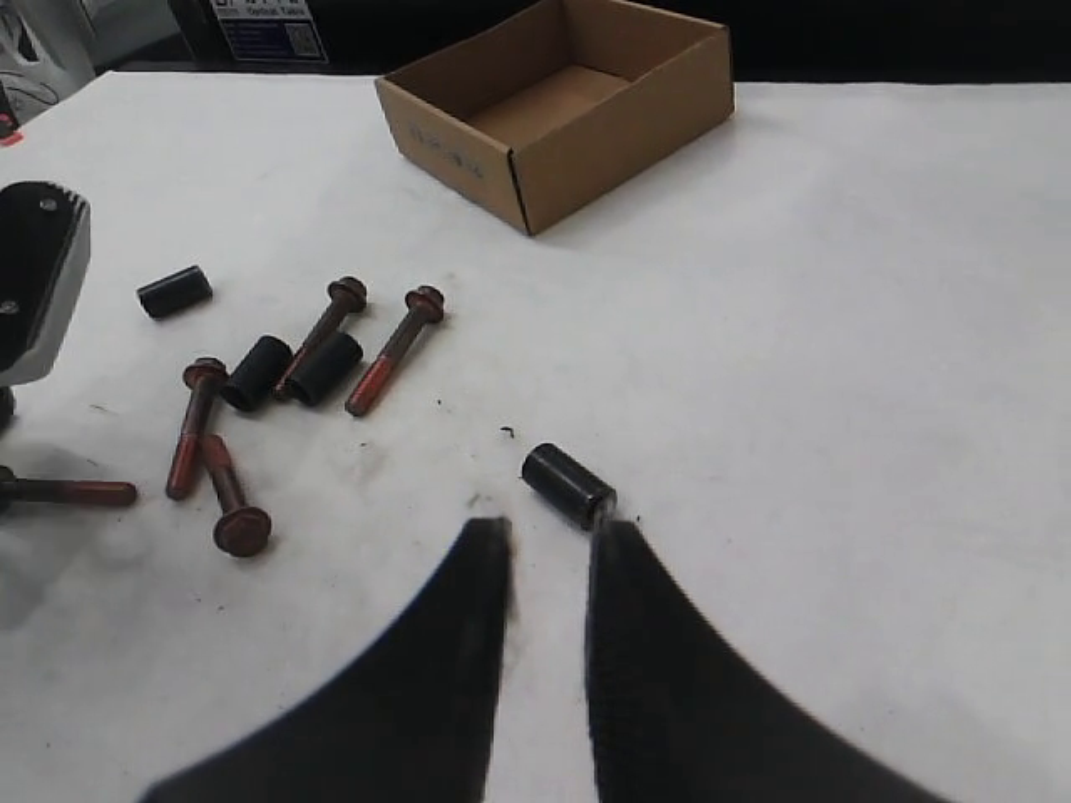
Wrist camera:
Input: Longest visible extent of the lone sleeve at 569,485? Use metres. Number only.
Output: 0.037
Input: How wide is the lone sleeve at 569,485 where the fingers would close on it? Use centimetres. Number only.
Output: 1.8
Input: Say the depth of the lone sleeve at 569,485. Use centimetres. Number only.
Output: 28.5
